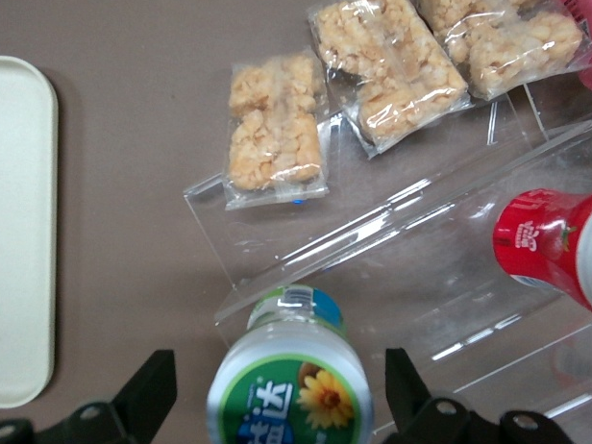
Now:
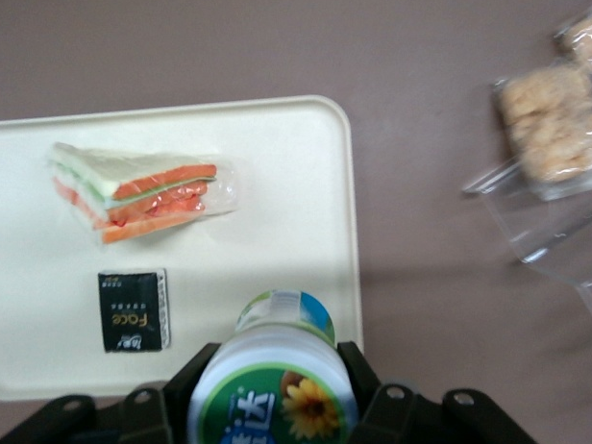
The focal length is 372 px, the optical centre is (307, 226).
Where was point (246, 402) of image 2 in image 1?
moved
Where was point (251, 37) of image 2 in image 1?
out of view
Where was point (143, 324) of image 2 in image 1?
out of view
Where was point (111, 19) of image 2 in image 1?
out of view
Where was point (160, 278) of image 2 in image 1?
out of view
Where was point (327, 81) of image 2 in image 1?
[46, 42]
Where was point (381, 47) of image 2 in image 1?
[112, 10]
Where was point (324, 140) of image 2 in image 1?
[35, 113]
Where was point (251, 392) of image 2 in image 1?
moved
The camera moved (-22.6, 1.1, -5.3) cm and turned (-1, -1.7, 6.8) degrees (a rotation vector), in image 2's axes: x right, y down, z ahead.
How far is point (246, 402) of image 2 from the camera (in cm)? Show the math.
Same point in image 1: it moved, so can't triangulate
Depth by eye ≈ 11.0 cm
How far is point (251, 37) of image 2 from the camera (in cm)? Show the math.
Same point in image 1: out of view, so can't triangulate
Depth by eye ≈ 33.9 cm
